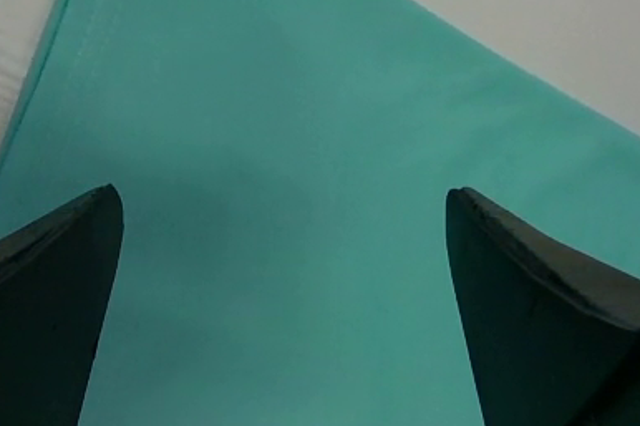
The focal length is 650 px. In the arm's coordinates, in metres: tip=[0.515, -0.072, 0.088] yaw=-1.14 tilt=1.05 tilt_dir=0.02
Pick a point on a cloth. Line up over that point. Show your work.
Cloth: at (282, 118)
Spot straight below the gripper: (171, 185)
Gap right in the picture ≈ 0.040 m
Gap up in the picture ≈ 0.022 m
Picture right, in the arm's axes = (cos(yaw), sin(yaw)) = (cos(-1.14), sin(-1.14)) = (0.418, -0.909)
Picture up, in the arm's axes = (-sin(yaw), cos(yaw)) = (0.909, 0.418)
Move = gap right × picture right + gap up × picture up = 0.040 × (0.418, -0.909) + 0.022 × (0.909, 0.418) = (0.037, -0.027) m
Goal = tip + move = (0.515, -0.072) + (0.037, -0.027) = (0.552, -0.099) m
Distance to move = √(0.037² + (-0.027)²) = 0.046 m
Lined up already (within 0.02 m)? 0.046 ≥ 0.02, so no
